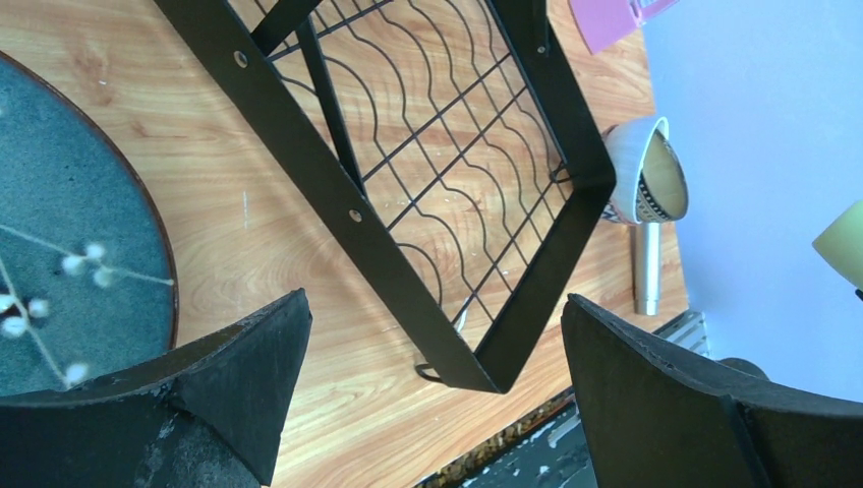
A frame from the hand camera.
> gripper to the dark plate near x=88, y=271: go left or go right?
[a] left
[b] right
[a] left
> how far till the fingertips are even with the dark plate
1.9 centimetres
